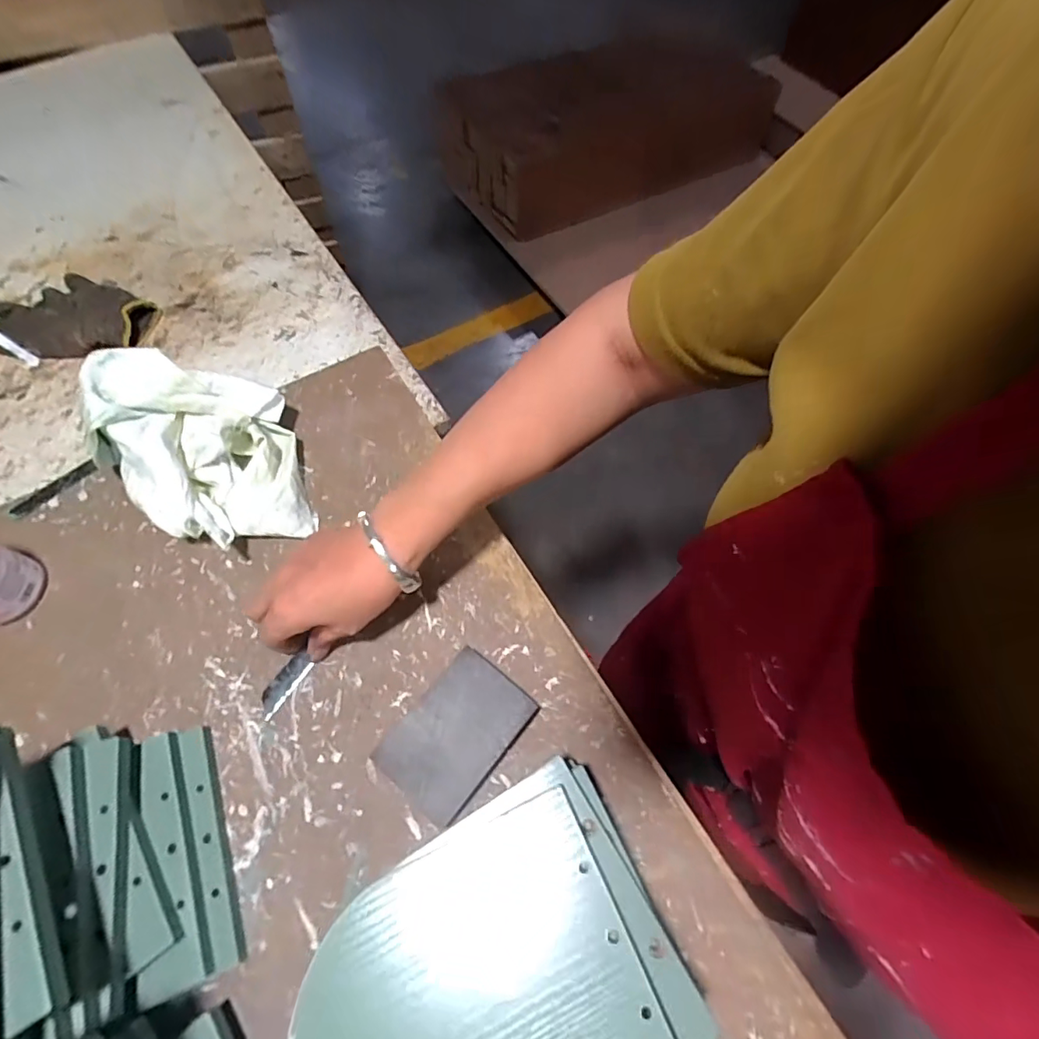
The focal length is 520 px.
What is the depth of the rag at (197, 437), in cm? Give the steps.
Edges: (86, 443), (297, 443)
Actual size ~ 17.7 cm
Size in the image = 297 - 86 = 211 px
Distance = focal length * actual size / size in the image = 520 * 17.7 / 211 = 43.6 cm
